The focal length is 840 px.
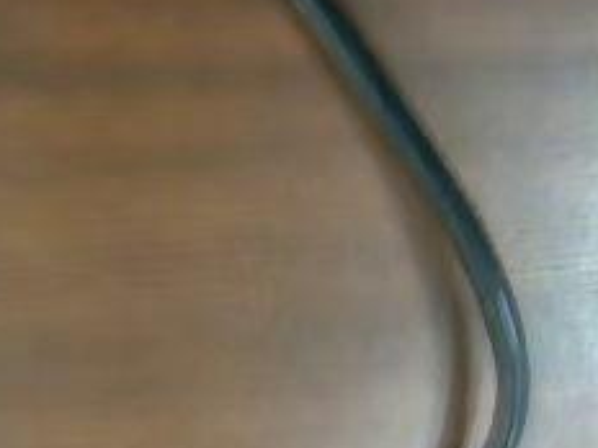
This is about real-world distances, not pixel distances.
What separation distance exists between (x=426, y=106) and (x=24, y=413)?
0.088 meters

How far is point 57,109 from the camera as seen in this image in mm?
127

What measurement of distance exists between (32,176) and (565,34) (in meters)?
0.086

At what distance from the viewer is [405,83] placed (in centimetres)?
13.6

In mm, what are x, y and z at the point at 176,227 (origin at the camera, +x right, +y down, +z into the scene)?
(-20, 1, 138)

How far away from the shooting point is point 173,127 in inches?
5.16

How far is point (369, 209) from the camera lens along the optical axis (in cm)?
14.3

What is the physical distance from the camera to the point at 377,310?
0.497 feet

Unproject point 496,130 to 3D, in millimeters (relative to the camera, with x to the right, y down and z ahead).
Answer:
(32, -15, 141)

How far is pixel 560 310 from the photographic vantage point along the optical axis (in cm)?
15.9

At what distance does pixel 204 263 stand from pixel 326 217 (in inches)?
0.86

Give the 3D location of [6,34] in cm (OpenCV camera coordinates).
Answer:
(-4.2, -2.7, 12.1)

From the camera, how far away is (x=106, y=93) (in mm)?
127

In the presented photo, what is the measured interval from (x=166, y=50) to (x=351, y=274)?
0.163 feet

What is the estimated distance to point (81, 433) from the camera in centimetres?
15.1

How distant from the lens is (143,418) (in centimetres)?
15.2

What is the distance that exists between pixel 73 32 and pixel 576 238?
3.62 inches

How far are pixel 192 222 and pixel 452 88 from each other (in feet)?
0.153
